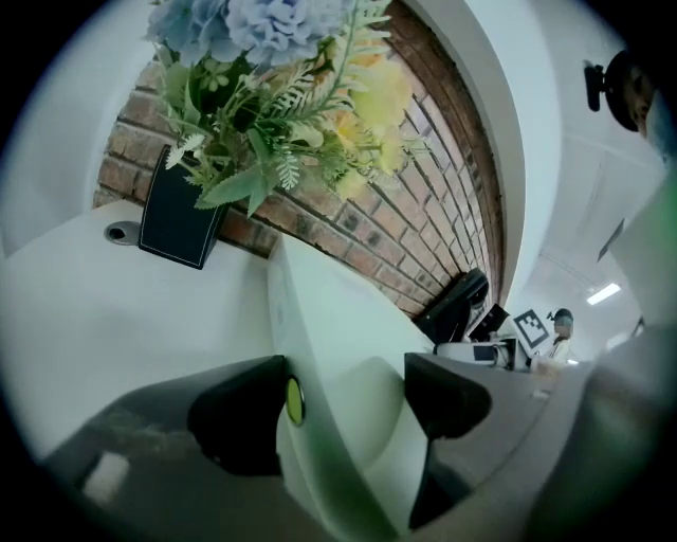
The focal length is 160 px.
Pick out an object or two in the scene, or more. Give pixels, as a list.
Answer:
- black vase (181, 216)
- folder (339, 319)

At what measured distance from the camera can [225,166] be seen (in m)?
0.077

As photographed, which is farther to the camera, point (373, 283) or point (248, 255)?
point (373, 283)

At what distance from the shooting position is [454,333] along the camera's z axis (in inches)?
20.69

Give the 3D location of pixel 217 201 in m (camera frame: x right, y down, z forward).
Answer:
(-0.075, -0.044, 0.076)

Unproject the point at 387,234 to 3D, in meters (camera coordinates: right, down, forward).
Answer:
(0.112, -0.100, 0.382)

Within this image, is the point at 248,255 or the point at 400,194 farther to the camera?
the point at 400,194

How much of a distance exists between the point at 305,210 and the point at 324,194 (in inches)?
1.80

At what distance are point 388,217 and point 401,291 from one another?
0.277m

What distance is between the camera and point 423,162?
0.314 meters

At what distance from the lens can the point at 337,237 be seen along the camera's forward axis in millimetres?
332

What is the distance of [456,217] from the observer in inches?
18.17

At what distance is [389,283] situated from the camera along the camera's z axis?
1.577ft

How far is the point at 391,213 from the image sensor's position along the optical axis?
1.162 ft

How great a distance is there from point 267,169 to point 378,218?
0.288 m

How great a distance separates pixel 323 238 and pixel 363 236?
9.6 cm

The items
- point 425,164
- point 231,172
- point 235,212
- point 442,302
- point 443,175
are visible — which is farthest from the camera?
point 442,302

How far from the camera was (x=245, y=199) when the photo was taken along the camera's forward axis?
224 millimetres
